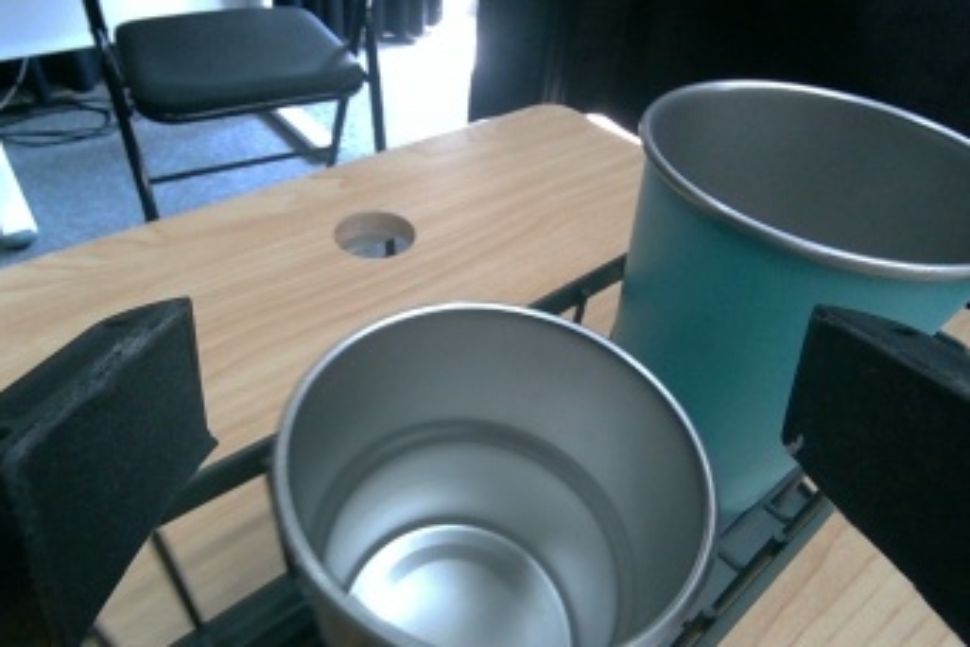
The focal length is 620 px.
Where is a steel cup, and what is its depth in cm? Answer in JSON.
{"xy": [494, 483], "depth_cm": 15.9}
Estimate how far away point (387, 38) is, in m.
2.28
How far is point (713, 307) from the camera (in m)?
0.14
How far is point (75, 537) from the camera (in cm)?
6.3
